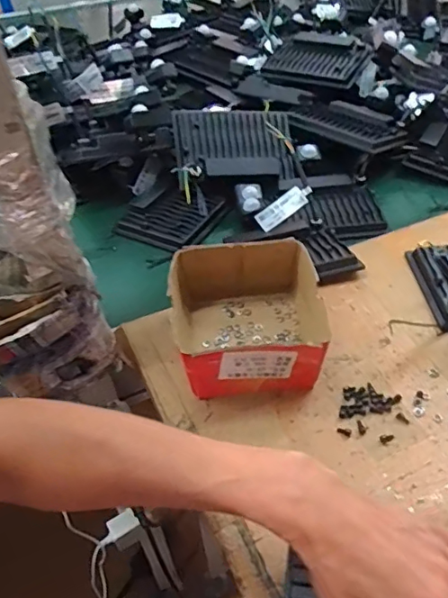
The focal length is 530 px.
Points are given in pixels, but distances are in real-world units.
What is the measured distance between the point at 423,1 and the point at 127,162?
1096mm

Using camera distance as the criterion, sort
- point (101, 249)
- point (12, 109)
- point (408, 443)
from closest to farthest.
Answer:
point (12, 109)
point (408, 443)
point (101, 249)

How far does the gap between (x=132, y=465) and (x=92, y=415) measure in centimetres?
5.0

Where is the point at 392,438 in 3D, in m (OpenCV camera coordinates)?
(0.159, 0.131, 0.492)

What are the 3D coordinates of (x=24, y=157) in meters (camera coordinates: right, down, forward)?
(-0.149, -0.106, 0.413)

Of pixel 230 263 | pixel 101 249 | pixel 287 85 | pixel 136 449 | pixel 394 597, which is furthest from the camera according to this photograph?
pixel 287 85

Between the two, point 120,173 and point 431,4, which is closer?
point 120,173

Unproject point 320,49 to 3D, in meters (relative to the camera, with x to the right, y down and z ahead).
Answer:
(0.190, -0.485, 1.053)

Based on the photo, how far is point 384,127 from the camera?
2.849 feet

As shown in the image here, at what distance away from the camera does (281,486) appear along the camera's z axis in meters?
0.315

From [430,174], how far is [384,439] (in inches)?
21.16

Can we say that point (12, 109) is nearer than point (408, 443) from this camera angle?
Yes

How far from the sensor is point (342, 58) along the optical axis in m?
1.034

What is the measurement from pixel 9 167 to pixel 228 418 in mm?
291

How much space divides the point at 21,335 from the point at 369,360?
1.137ft

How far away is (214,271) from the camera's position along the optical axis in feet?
1.865

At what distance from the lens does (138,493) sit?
0.347 m

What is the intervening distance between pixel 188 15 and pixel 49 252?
118.7cm

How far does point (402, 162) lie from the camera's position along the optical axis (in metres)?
0.886

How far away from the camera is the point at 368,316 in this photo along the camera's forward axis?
0.605 m

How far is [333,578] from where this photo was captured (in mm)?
295

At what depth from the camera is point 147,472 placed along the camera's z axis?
1.111 feet

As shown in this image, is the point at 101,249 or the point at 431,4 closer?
the point at 101,249
